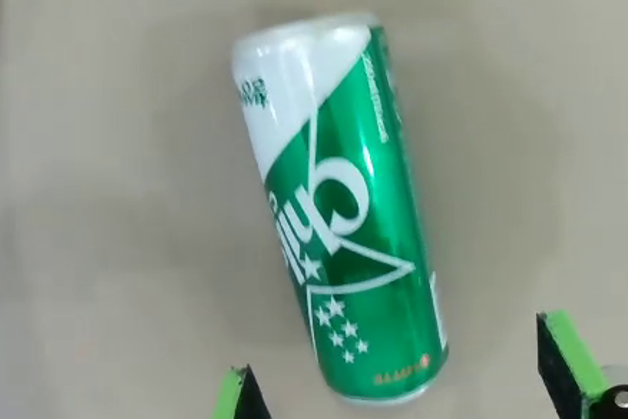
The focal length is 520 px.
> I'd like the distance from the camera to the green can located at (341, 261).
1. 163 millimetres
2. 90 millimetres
1
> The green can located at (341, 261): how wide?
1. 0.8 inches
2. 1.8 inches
2
